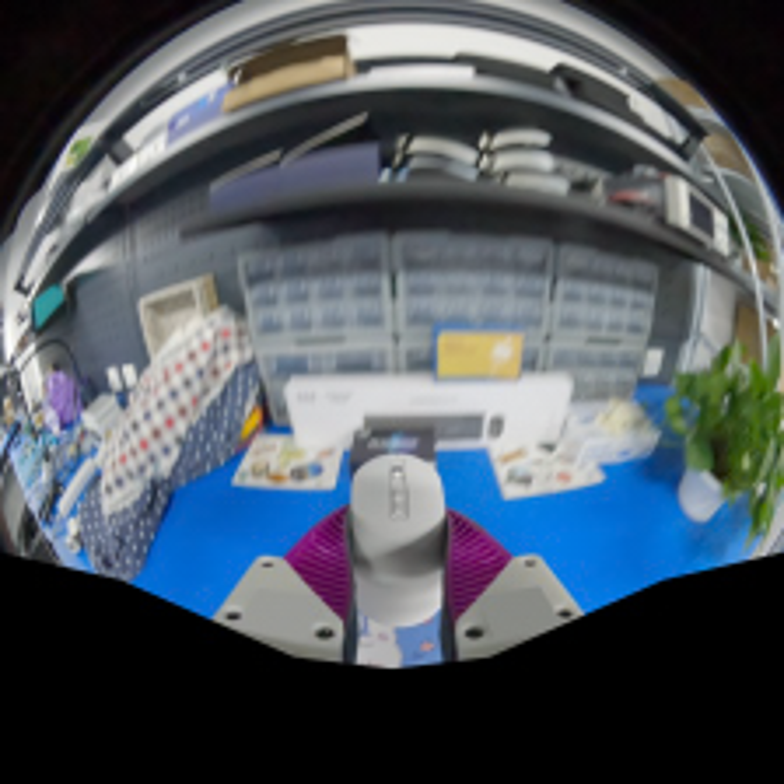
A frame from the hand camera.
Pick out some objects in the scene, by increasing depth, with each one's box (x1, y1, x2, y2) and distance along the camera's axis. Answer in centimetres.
- purple object: [444, 511, 511, 623]; 10.0 cm
- purple object: [284, 508, 354, 623]; 10.2 cm
- purple object: [210, 144, 382, 214]; 33.4 cm
- yellow box: [434, 329, 525, 378]; 48.0 cm
- clear plastic container: [392, 231, 553, 340]; 48.5 cm
- clear plastic container: [550, 276, 654, 340]; 48.7 cm
- checkered cloth: [102, 308, 252, 518]; 48.7 cm
- clear plastic container: [238, 234, 392, 346]; 50.5 cm
- clear plastic container: [542, 340, 648, 399]; 55.3 cm
- clear plastic container: [396, 340, 542, 374]; 56.0 cm
- clear plastic container: [259, 343, 396, 427]; 58.5 cm

